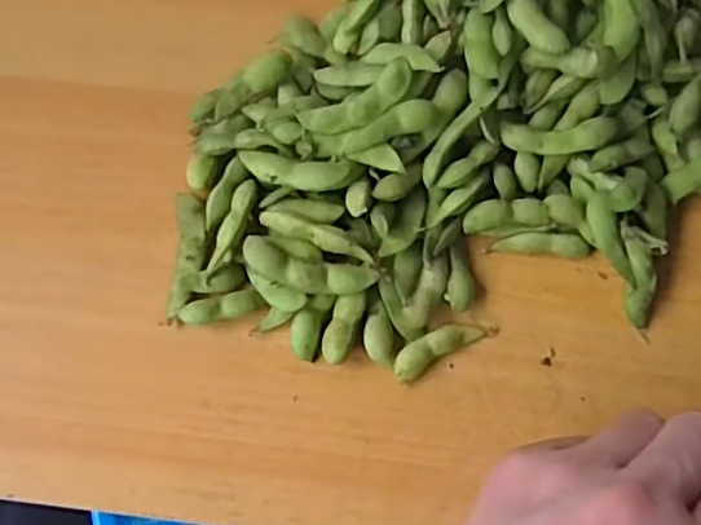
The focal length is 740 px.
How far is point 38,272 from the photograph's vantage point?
299mm

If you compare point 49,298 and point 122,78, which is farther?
point 122,78

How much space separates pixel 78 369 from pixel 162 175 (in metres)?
0.087

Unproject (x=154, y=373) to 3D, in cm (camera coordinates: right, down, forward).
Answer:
(-7.6, 4.3, 28.6)

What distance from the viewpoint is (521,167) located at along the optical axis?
29.7 cm

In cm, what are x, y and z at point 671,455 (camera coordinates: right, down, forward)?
(9.4, 5.6, 21.4)

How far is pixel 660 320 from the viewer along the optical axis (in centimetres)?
29.2

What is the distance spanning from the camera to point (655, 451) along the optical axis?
0.709 feet

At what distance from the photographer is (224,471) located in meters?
0.273

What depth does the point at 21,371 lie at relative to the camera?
287 mm

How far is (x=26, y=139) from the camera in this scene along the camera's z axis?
31.9cm

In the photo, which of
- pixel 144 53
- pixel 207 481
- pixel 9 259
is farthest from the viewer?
pixel 144 53

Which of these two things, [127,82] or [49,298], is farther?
[127,82]

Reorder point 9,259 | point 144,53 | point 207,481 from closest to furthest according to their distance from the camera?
point 207,481
point 9,259
point 144,53

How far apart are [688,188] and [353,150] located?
5.39 inches

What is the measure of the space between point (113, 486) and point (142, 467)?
0.041 feet

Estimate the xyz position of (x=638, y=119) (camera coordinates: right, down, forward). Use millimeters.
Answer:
(116, -58, 297)

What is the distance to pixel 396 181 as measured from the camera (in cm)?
28.3

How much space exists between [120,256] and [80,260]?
0.016 metres

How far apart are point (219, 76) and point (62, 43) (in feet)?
0.238

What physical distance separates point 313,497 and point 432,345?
0.071 metres

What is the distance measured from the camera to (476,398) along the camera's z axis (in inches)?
11.08

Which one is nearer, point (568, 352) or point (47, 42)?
point (568, 352)
